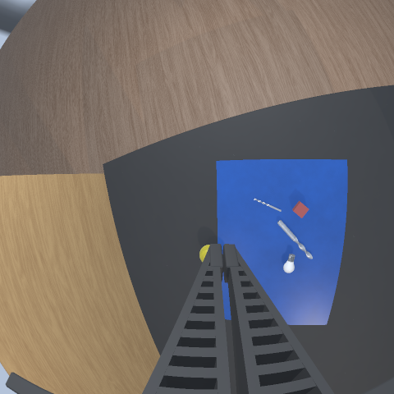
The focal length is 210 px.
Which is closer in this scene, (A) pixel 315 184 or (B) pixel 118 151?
(A) pixel 315 184

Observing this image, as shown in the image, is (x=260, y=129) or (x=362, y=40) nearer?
(x=260, y=129)

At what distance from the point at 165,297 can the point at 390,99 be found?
65.9 centimetres

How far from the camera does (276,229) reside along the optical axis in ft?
1.209

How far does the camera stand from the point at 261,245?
380mm

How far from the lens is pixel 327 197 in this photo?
330mm

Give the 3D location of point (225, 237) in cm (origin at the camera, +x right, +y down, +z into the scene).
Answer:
(5.6, 7.8, 40.4)

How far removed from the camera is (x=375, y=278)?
300mm

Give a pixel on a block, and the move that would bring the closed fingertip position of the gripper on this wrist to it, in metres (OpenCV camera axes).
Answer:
(301,209), offset (0.163, -0.006, 0.228)

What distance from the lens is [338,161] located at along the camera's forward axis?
0.317 meters

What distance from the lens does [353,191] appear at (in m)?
0.311

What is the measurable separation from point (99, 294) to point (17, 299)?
0.256 metres

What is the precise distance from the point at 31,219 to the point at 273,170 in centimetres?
53.5

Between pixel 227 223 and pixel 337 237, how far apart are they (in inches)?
8.40

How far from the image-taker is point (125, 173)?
1.560ft

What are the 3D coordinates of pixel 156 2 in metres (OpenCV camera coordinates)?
(-0.320, -1.464, 1.119)

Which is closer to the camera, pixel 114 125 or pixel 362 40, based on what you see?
pixel 362 40

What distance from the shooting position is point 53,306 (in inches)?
15.08

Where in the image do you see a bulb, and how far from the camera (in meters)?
(289,264), 0.346 meters
